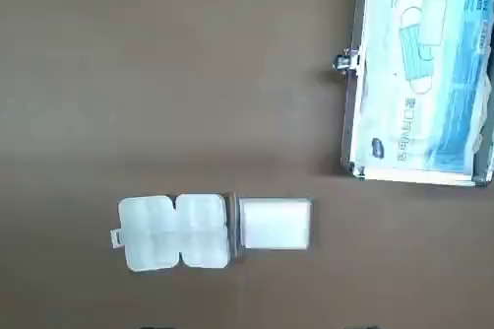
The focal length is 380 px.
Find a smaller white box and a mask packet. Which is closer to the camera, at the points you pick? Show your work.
Smaller white box: pixel (275, 223), depth ≈ 54.0 cm
Mask packet: pixel (420, 96), depth ≈ 42.9 cm
Depths: 42.9 < 54.0
Answer: mask packet
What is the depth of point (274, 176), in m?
0.548
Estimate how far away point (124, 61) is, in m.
0.521
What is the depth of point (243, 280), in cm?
58.5
